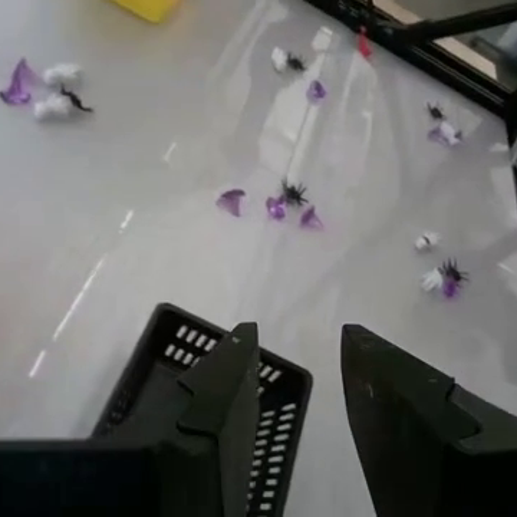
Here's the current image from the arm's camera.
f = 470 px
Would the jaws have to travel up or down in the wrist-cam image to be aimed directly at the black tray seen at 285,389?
Down
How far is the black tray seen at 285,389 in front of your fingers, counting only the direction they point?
17.1 cm
